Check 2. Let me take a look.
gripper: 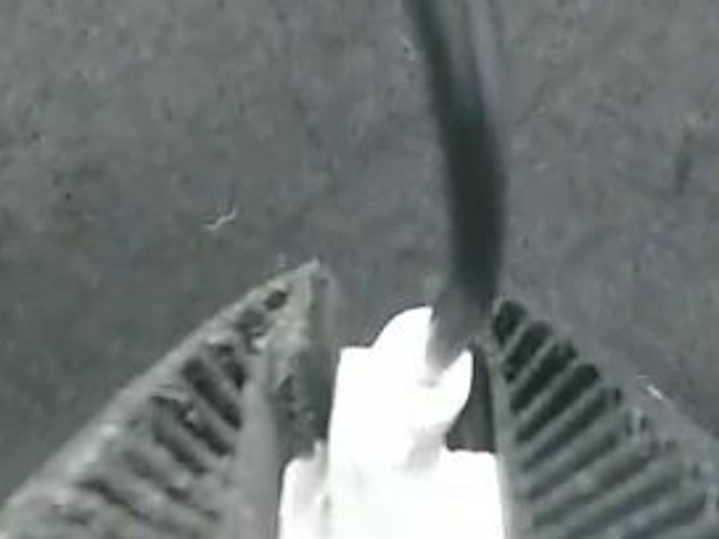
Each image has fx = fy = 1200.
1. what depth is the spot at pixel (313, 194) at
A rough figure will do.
17cm
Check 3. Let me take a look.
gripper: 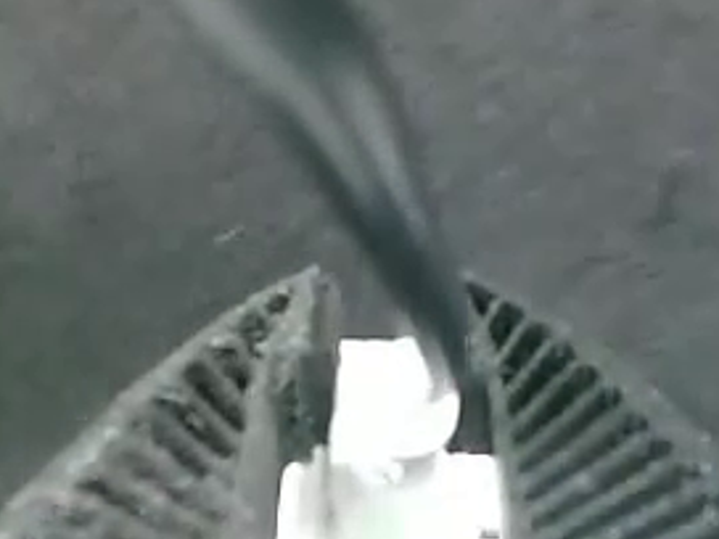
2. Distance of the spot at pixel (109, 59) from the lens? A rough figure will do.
18cm
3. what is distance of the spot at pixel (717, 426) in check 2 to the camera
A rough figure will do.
16cm
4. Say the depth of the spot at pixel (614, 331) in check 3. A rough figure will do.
17cm
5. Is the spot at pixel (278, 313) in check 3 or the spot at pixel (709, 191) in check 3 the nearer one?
the spot at pixel (278, 313) in check 3
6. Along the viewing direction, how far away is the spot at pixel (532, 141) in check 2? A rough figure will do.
17cm
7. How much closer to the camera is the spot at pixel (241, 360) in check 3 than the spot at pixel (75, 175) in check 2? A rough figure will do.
5cm
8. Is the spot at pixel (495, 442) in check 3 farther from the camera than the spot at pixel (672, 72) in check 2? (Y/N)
N
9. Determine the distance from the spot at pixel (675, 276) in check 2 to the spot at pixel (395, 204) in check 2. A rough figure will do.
4cm
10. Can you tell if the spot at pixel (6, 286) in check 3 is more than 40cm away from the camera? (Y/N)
N
